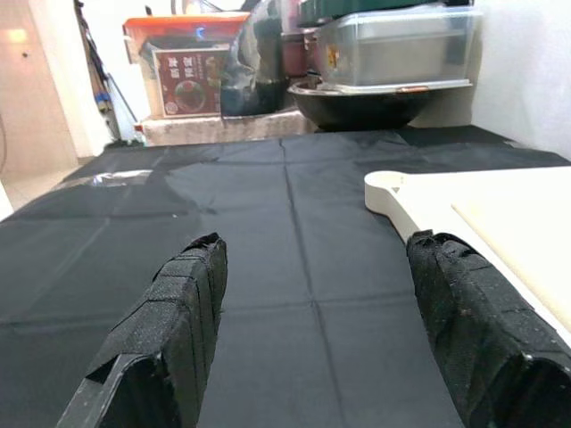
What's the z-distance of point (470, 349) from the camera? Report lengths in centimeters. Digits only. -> 7.1
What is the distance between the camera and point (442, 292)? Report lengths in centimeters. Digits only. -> 8.1
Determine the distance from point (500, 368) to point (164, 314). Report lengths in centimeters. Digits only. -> 6.0
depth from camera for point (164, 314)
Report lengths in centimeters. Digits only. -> 6.8
